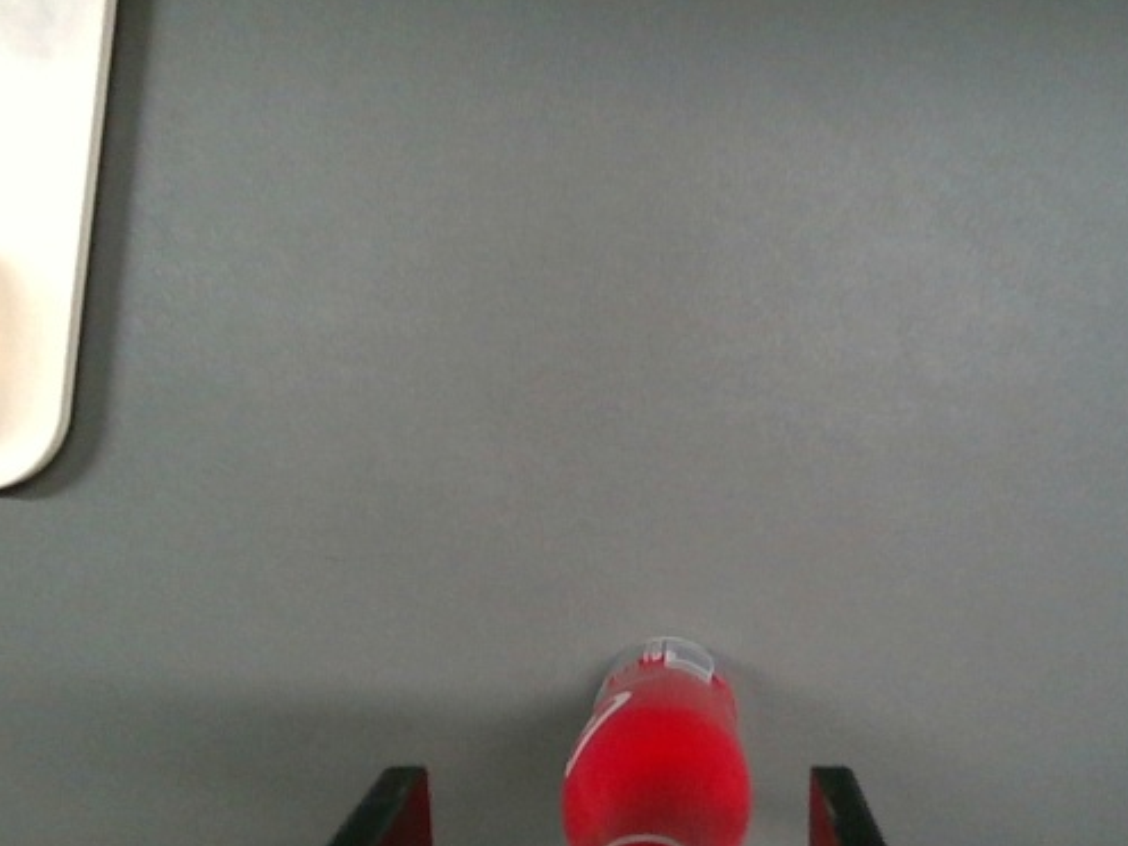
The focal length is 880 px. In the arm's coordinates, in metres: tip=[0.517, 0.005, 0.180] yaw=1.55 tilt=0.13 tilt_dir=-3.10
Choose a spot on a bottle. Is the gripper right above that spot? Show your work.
Bottle: pixel (660, 831)
Going straight down, the gripper lands at: (635, 680)
Gap right in the picture ≈ 0.008 m
Gap up in the picture ≈ -0.019 m
Picture right, in the arm's axes = (cos(yaw), sin(yaw)) = (cos(1.55), sin(1.55)) = (0.021, 1.000)
Picture up, in the arm's axes = (-sin(yaw), cos(yaw)) = (-1.000, 0.021)
Move = gap right × picture right + gap up × picture up = 0.008 × (0.021, 1.000) + (-0.019) × (-1.000, 0.021) = (0.019, 0.008) m
Target = tip + move = (0.517, 0.005) + (0.019, 0.008) = (0.536, 0.013) m
Length of the move = √(0.019² + 0.008²) = 0.021 m
Lined up (within 0.02 m)? 0.021 ≥ 0.02, so no
